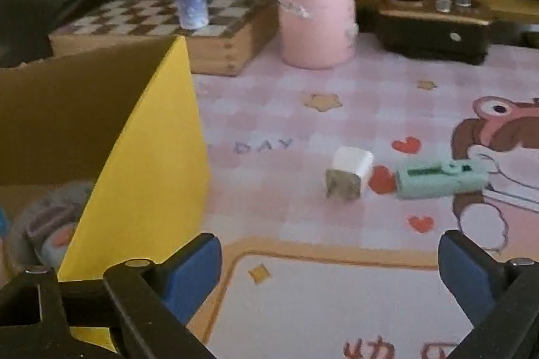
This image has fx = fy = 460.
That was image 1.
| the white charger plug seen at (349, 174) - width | 3 centimetres |
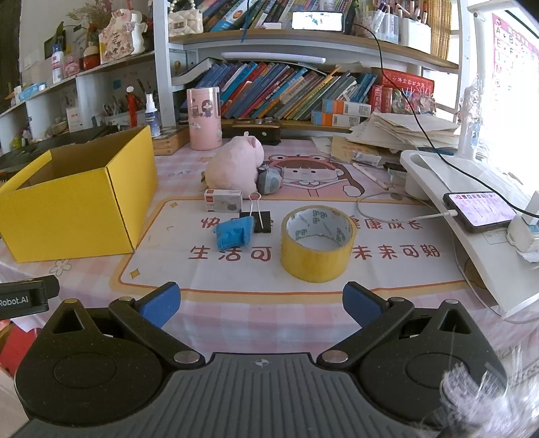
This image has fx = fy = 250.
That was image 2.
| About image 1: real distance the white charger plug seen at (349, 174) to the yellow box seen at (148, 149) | 14 centimetres |
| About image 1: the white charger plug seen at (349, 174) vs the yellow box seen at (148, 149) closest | the yellow box |
